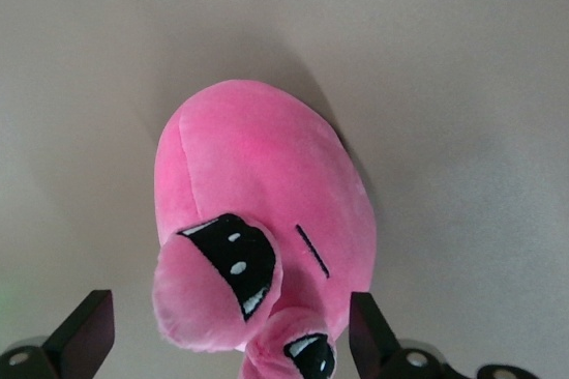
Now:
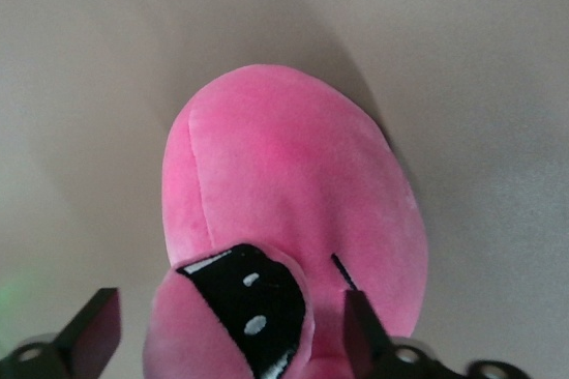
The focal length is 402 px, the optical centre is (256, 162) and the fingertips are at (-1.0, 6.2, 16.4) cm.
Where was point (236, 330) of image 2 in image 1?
[224, 270]
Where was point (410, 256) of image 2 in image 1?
[359, 229]
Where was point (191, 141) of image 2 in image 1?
[182, 140]
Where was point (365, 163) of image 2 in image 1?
[321, 155]
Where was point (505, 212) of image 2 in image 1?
[440, 201]
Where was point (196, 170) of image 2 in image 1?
[186, 163]
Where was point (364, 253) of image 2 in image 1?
[321, 224]
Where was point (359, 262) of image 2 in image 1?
[317, 231]
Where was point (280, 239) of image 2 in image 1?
[255, 213]
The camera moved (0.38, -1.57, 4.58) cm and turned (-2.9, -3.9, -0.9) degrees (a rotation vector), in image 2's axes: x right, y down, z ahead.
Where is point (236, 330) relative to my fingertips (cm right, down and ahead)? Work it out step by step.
In image 1: (224, 270)
Lens distortion: small
Without the rotation = (224, 270) rotated by (2.9, 3.9, 0.9) degrees = (250, 248)
Shift in y = 248 - 330 = -82 px
Pixels from centre = 248 - 162 = 86 px
Depth = (focal length × move down - pixels from centre × move ahead) / shift = (402 × (-1.57) - 86 × 4.58) / (-82) = (-631.14 - 393.88) / (-82) = -1025.02 / (-82) = 12.5 cm
Right of the camera = (x - centre x) × depth / focal length = (236 - 256) × 12.5 / 402 = -0.6 cm
Down from the camera = (y - centre y) × depth / focal length = (330 - 162) × 12.5 / 402 = 5.2 cm
From the fingertips = (right, down, depth) - fingertips = (-0.6, 5.2, 12.5) - (-1.0, 6.2, 16.4) = (0.4, -1.0, -3.9) cm
Is that point where the fingertips would close? maybe
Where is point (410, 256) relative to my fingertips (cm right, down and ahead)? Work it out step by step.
In image 1: (359, 229)
Lens distortion: small
Without the rotation = (359, 229) rotated by (2.9, 3.9, 0.9) degrees = (387, 211)
Shift in y = 211 - 256 = -45 px
Pixels from centre = 211 - 162 = 49 px
Depth = (focal length × move down - pixels from centre × move ahead) / shift = (402 × (-1.57) - 49 × 4.58) / (-45) = (-631.14 - 224.42) / (-45) = -855.56 / (-45) = 19.0 cm
Right of the camera = (x - centre x) × depth / focal length = (410 - 256) × 19.0 / 402 = 7.3 cm
Down from the camera = (y - centre y) × depth / focal length = (256 - 162) × 19.0 / 402 = 4.4 cm
From the fingertips = (right, down, depth) - fingertips = (7.3, 4.4, 19.0) - (-1.0, 6.2, 16.4) = (8.3, -1.8, 2.6) cm
Is that point where the fingertips would close? no
